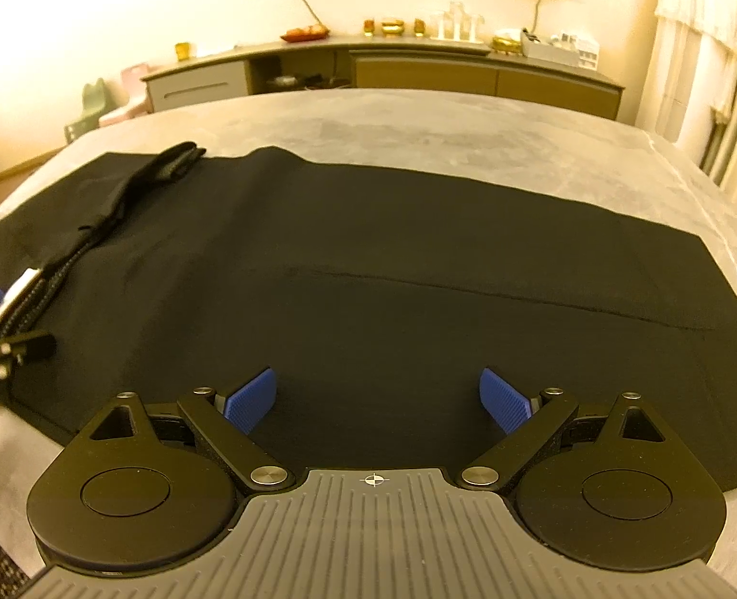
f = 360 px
Could you check if the spot at (575, 53) is closer to the camera than 90 cm?
1) No
2) Yes
Answer: 1)
Report the point-to-point distance between the spot at (663, 247) and the spot at (227, 178).
1) 11 cm
2) 39 cm
3) 21 cm
4) 72 cm
Answer: 2)
In this image, is the spot at (318, 358) over 30 cm away from the camera?
1) No
2) Yes
Answer: 1)
how far away is the spot at (290, 46) from the camera in this shot
1) 130 cm
2) 248 cm
Answer: 1)
For this image, determine the depth of the spot at (663, 247).
1) 23 cm
2) 13 cm
Answer: 1)
What's the distance from my viewpoint to the spot at (227, 178)?
1) 57 cm
2) 8 cm
3) 29 cm
4) 15 cm
Answer: 3)
Estimate how far from the lens the spot at (154, 272) is.
1) 39 cm
2) 20 cm
Answer: 2)
Looking at this photo, what's the depth of the spot at (324, 368)?
1) 9 cm
2) 16 cm
Answer: 2)
